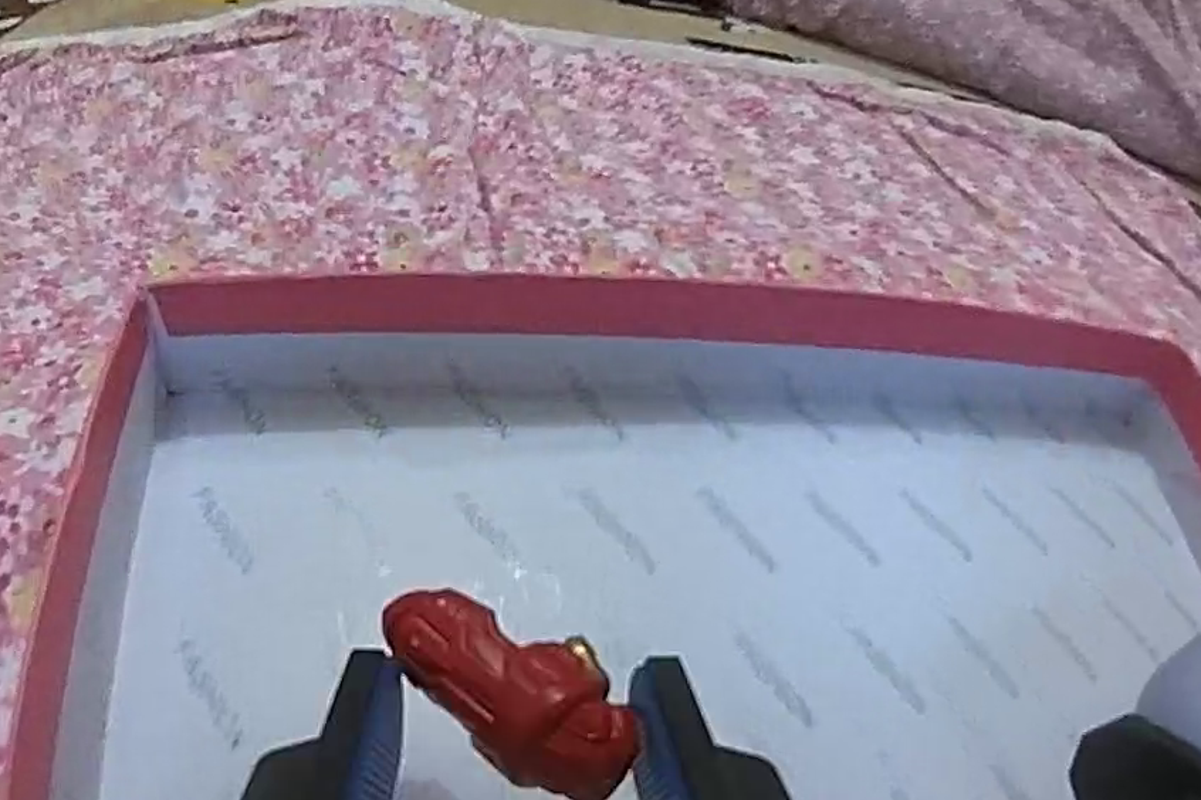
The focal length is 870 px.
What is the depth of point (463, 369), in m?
0.192
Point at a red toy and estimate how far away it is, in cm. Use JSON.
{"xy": [538, 712], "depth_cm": 11.1}
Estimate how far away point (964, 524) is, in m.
0.191
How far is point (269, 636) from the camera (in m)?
0.157
